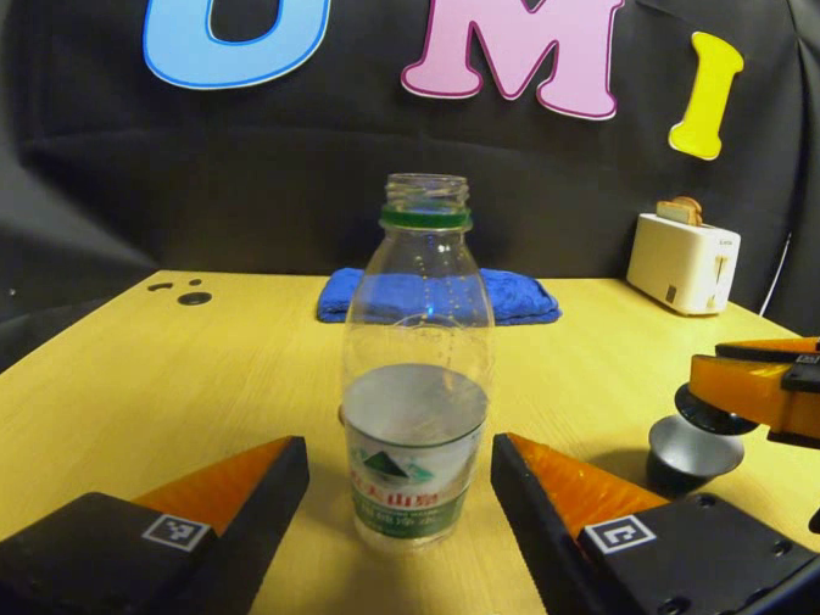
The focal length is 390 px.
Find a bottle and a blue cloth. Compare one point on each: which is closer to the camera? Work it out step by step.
Bottle: pixel (417, 323), depth ≈ 12.8 cm
Blue cloth: pixel (525, 305), depth ≈ 50.8 cm
Comparison: 12.8 < 50.8
Closer: bottle
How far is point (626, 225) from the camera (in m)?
0.647
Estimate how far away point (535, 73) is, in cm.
49.3
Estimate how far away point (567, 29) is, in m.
0.458
